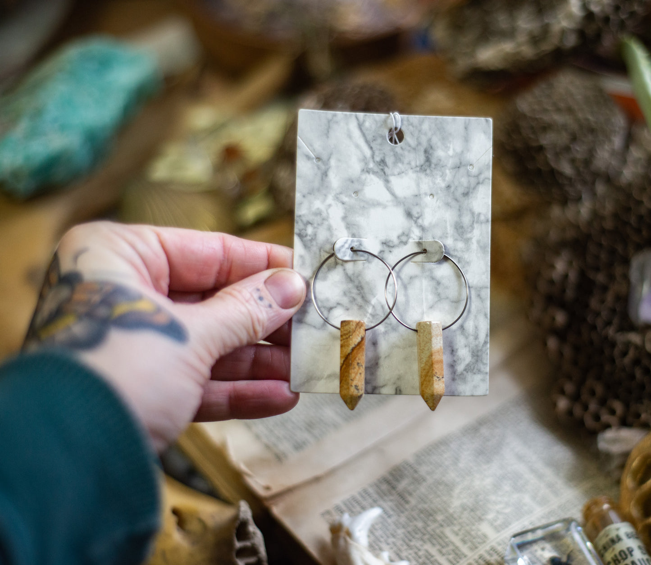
Checking: how far is the brown stone pendant at (x=352, y=361) from my camera right now?
=> 30.7 centimeters
Checking: how far is the surface at (x=433, y=144) from my camera right now?
=> 32.2 centimeters
Checking: how far is the hoop earring at (x=431, y=334) from my camera right now?
=> 30.9 centimeters
